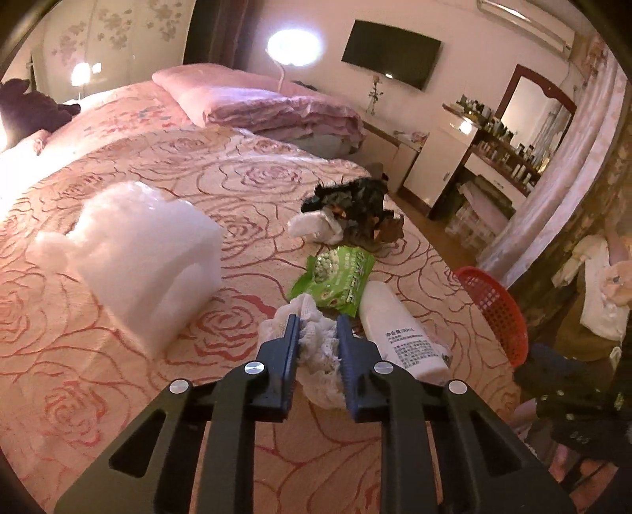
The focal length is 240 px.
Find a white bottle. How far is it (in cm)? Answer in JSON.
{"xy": [399, 328], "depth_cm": 14.4}
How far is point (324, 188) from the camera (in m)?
0.227
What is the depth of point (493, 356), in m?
0.203
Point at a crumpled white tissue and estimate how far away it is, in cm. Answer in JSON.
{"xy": [316, 348], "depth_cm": 10.6}
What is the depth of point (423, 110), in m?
1.612
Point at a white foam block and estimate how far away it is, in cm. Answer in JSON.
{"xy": [138, 253], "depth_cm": 9.5}
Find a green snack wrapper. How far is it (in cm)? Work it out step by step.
Location: (336, 276)
Edges: (306, 267), (364, 287)
Size in pixels = √((364 - 306)² + (287 - 267)²) = 61 px
Real size ≈ 4.8 cm
Depth = focal length · real size / size in pixels = 240 · 4.8 / 61 = 18.9 cm
